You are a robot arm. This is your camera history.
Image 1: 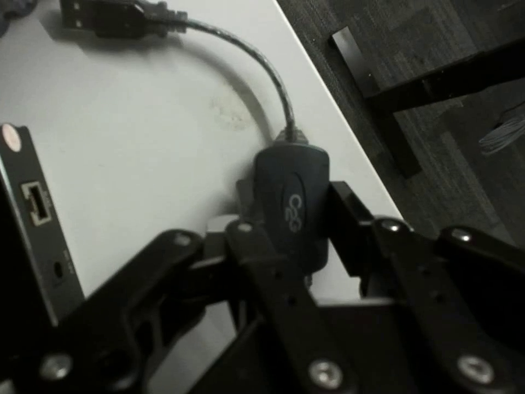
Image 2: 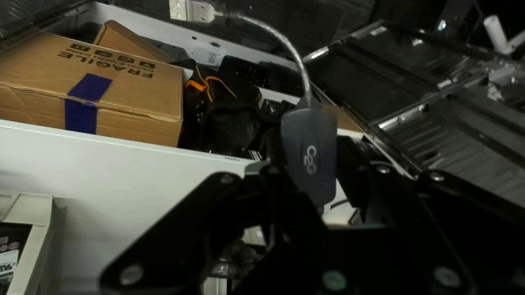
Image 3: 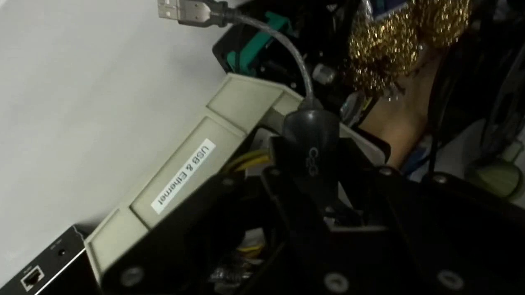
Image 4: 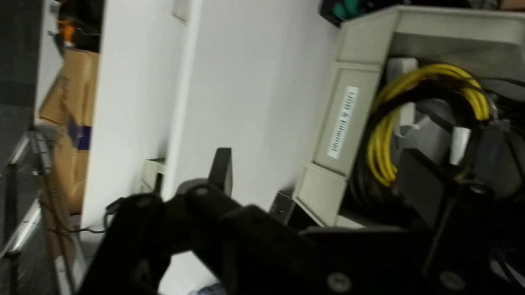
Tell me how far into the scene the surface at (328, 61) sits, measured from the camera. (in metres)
Estimated at 0.335 m.
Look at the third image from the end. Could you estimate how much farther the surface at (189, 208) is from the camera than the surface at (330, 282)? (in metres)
0.036 m farther.
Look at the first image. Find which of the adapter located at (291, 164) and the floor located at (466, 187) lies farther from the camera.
The floor is the more distant one.
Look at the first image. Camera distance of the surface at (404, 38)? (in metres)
I'd say 1.234 m.
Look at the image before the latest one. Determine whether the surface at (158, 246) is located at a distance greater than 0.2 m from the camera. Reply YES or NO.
NO
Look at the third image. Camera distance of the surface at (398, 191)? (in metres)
0.102 m, roughly.
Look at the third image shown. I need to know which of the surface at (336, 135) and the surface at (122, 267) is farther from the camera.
The surface at (336, 135) is further away.
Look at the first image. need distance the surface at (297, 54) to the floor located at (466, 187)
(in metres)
Somewhere around 1.285 m.
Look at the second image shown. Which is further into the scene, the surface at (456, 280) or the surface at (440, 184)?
It's the surface at (440, 184).
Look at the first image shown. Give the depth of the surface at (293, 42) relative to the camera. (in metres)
About 0.173 m.
